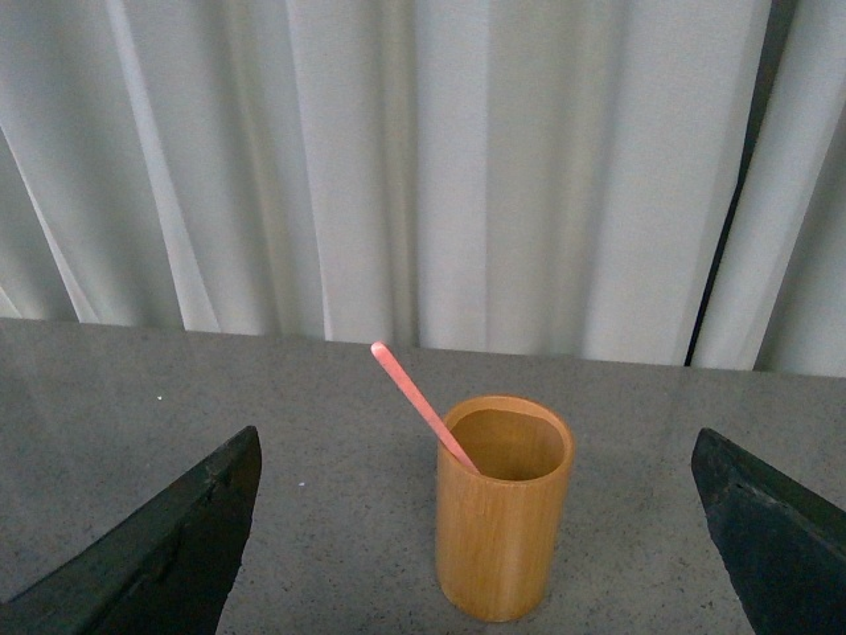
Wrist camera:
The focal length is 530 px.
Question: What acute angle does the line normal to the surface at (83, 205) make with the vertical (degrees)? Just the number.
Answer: 85

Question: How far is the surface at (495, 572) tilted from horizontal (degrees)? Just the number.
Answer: 90

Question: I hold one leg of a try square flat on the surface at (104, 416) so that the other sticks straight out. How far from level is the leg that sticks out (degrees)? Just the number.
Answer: 90

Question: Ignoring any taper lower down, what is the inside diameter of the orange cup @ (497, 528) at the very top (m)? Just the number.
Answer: 0.072

